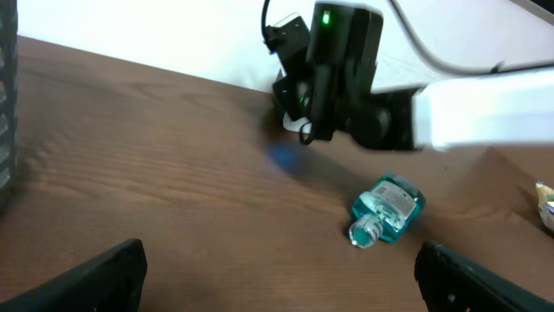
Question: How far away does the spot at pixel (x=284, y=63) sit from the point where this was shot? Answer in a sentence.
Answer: The z-distance from the camera to the spot at pixel (x=284, y=63) is 375 millimeters.

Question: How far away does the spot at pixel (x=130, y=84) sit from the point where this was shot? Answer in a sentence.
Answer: The z-distance from the camera to the spot at pixel (x=130, y=84) is 446 millimeters.

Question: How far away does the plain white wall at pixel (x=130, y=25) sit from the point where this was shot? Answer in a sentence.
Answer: The z-distance from the camera to the plain white wall at pixel (x=130, y=25) is 474 millimeters.

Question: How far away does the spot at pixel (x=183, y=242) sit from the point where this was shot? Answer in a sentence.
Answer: The z-distance from the camera to the spot at pixel (x=183, y=242) is 266 millimeters.

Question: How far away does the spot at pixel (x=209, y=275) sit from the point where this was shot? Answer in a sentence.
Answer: The z-distance from the camera to the spot at pixel (x=209, y=275) is 250 millimeters.

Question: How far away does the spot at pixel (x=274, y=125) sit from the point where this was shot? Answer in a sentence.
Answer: The z-distance from the camera to the spot at pixel (x=274, y=125) is 514 millimeters.

